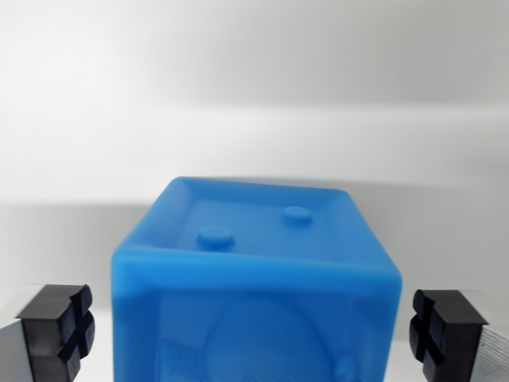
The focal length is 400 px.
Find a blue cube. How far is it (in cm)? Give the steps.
Position in the image: (244, 282)
Edges: (112, 280), (400, 280)
Size in the image = 400 - 112 = 288 px
Actual size ≈ 5.3 cm
Distance = focal length · actual size / size in the image = 400 · 5.3 / 288 = 7.4 cm
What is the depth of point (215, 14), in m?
0.11
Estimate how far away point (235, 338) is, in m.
0.08
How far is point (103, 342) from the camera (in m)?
0.14
